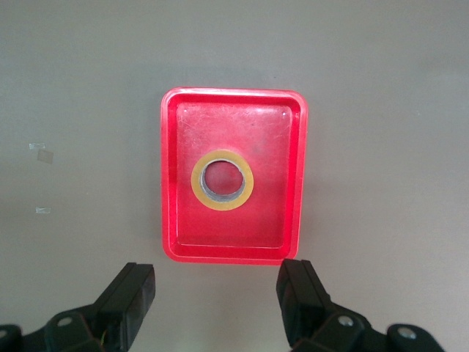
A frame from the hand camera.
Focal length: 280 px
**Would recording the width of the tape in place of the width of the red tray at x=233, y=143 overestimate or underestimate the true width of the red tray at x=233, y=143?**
underestimate

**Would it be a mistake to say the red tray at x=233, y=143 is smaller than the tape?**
yes

